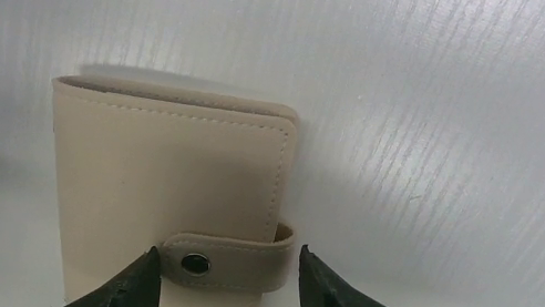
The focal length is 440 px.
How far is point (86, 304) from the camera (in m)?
0.10
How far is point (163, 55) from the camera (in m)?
0.14
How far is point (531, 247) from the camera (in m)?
0.16
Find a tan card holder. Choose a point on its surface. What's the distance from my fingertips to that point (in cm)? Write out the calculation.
Where the fingertips would meet: pixel (229, 263), depth ≈ 14.9 cm
Tan card holder: pixel (178, 171), depth ≈ 13.7 cm
Forward = object depth - fingertip depth = 13.7 - 14.9 = -1.2 cm
Right of the fingertips ≈ -1.5 cm
Down from the fingertips ≈ -3.1 cm
Distance = √(forward² + right² + down²) = √((-1.2)² + (-1.5)² + (-3.1)²) = 3.6 cm
